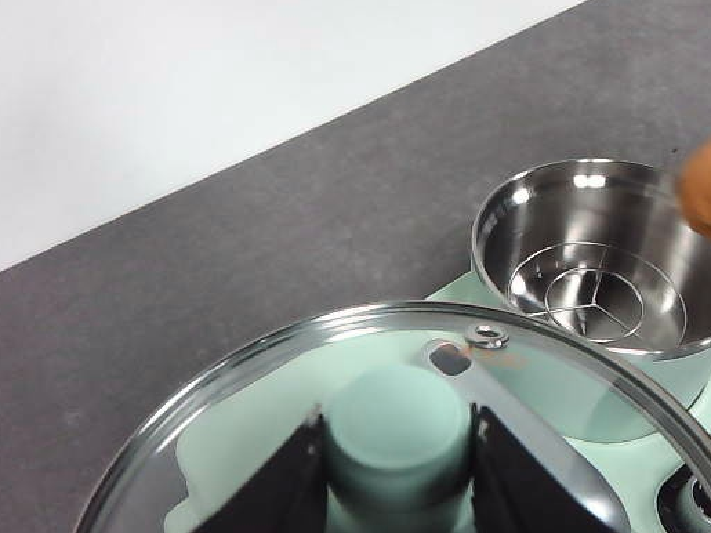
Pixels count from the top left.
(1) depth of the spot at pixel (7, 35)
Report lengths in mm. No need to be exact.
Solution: 501 mm
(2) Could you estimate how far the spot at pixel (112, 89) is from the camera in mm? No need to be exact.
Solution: 568 mm
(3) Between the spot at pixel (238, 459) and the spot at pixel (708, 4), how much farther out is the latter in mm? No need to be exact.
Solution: 648 mm
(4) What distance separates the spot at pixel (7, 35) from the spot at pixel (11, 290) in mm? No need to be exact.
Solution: 216 mm
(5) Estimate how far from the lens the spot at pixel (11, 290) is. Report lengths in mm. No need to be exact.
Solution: 580 mm
